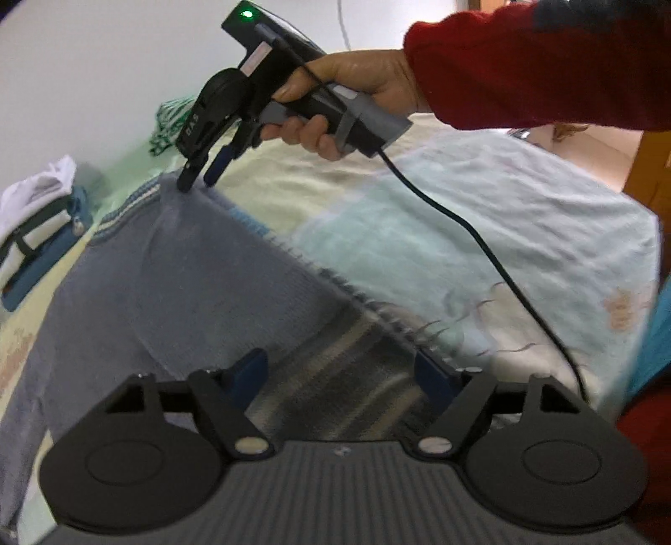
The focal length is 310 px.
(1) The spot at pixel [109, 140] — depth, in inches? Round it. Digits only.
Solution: 18
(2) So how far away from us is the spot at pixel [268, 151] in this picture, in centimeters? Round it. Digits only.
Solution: 38
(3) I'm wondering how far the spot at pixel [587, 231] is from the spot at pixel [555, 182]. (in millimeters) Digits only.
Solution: 73
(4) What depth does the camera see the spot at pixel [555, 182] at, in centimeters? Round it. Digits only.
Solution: 26
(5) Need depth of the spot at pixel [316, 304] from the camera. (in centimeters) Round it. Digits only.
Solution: 19
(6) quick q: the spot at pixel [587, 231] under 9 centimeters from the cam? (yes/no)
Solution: no
